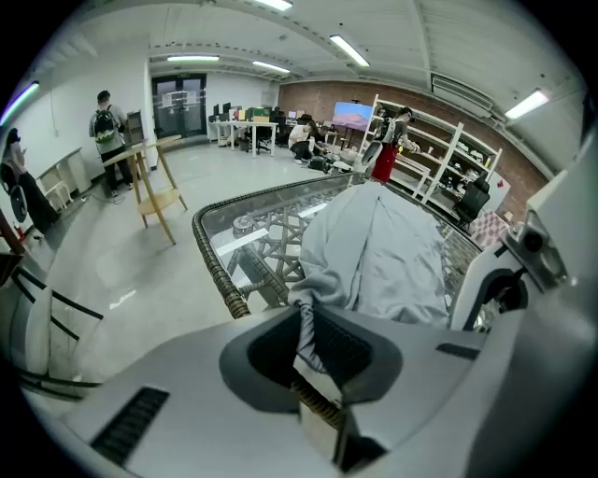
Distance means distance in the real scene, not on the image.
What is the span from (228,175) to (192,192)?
2.111 feet

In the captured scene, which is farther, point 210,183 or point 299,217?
point 210,183

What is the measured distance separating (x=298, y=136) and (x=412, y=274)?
10.642 ft

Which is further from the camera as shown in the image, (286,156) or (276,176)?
(286,156)

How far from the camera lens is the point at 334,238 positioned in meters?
0.192

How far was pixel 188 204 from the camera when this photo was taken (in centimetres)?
126.6

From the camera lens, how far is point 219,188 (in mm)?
1599

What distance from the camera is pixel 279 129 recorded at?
3.657m

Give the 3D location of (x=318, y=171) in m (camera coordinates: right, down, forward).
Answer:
(0.319, -1.334, 2.617)

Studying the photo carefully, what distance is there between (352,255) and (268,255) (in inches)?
4.28

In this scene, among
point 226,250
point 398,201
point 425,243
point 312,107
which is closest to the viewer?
point 226,250

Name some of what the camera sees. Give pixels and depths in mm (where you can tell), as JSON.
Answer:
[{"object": "pants", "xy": [383, 252], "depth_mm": 193}, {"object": "basket", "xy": [218, 250], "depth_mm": 167}, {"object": "wooden stool", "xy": [153, 192]}]

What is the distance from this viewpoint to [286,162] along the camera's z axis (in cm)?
273.6

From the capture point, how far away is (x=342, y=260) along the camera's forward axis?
0.541 feet

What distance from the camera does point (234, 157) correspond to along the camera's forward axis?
2.681 m

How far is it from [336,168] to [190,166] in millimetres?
2810

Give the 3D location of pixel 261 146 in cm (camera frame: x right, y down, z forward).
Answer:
(-108.3, -247.4, 328.8)

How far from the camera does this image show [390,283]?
154 mm
